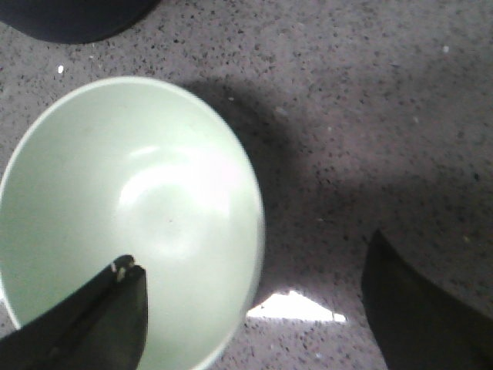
> Is the gripper lined up with the green bowl at (x=129, y=167) to within 1in?
A. No B. Yes
A.
> How far is the green bowl at (x=129, y=167) in front of your fingers, counting only the gripper's forward direction?
A. 6.3in B. 13.6in C. 9.3in D. 4.3in
D.
